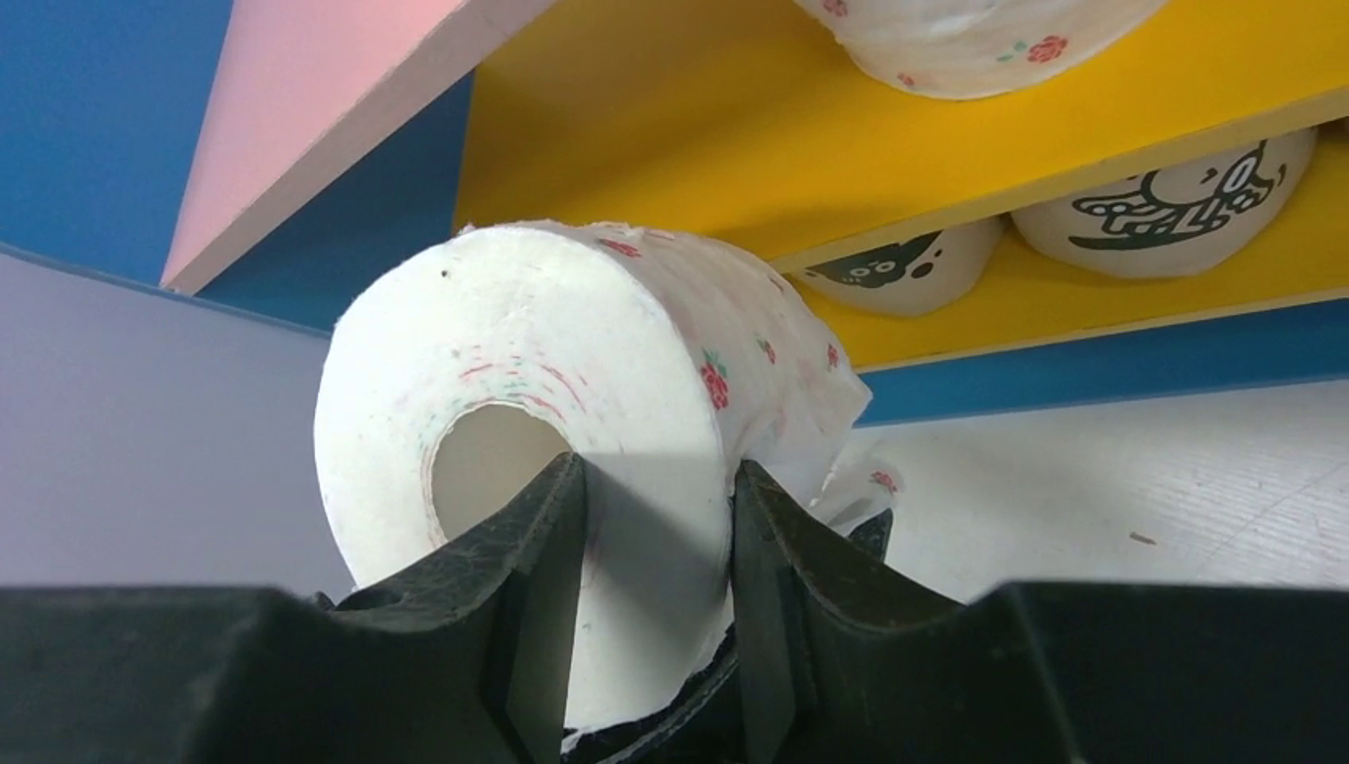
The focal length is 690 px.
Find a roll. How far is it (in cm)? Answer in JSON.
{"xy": [606, 341], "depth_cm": 12.8}
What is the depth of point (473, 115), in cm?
41.6
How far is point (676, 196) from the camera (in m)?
0.271
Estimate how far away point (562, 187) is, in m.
0.330
